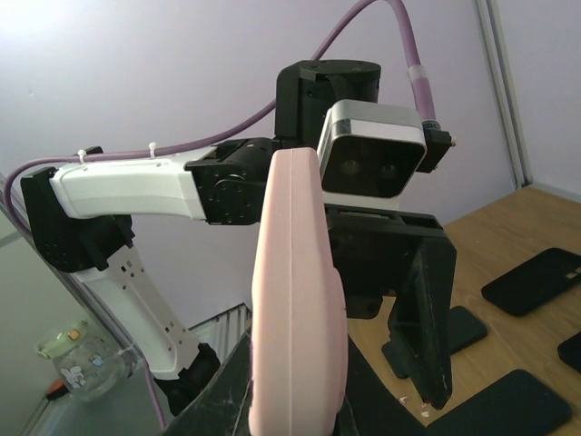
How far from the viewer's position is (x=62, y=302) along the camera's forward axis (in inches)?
33.04

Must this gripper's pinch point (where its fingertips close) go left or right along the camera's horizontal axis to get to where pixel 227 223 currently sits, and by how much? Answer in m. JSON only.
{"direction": "left", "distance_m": 0.057}

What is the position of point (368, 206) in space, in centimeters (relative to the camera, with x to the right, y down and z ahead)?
(4.5, -0.8, 21.0)

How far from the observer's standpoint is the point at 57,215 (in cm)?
37.7

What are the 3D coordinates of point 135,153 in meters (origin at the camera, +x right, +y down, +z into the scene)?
(-0.159, -0.066, 0.359)

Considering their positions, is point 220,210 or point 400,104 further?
point 400,104

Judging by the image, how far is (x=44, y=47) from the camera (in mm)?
628

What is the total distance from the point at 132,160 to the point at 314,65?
0.695 ft

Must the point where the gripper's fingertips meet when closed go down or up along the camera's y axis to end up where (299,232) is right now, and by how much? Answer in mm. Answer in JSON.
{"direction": "up", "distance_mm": 30}

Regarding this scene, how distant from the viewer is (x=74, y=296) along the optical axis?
2.593 ft

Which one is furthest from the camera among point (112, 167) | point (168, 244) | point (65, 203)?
point (168, 244)

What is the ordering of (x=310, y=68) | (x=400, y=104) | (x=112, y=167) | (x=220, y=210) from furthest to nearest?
(x=400, y=104), (x=112, y=167), (x=220, y=210), (x=310, y=68)

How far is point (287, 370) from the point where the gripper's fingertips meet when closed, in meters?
0.042

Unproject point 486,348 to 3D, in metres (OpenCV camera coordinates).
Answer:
(0.268, 0.178, 0.486)

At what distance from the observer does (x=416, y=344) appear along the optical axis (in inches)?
7.10

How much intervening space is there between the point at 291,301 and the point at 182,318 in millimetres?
877

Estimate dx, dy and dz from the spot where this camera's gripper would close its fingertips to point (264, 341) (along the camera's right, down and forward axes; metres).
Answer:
(-0.005, -0.013, -0.038)

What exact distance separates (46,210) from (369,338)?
0.496 metres

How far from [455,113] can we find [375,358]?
0.543m

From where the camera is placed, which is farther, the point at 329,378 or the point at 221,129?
the point at 221,129

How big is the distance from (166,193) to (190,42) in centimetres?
45.4

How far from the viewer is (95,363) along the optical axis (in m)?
0.784

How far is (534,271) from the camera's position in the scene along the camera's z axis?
55.7 centimetres

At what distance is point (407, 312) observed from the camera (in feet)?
0.651

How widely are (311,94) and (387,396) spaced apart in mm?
216

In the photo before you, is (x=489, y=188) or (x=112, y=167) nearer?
(x=112, y=167)

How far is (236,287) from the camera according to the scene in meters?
0.852
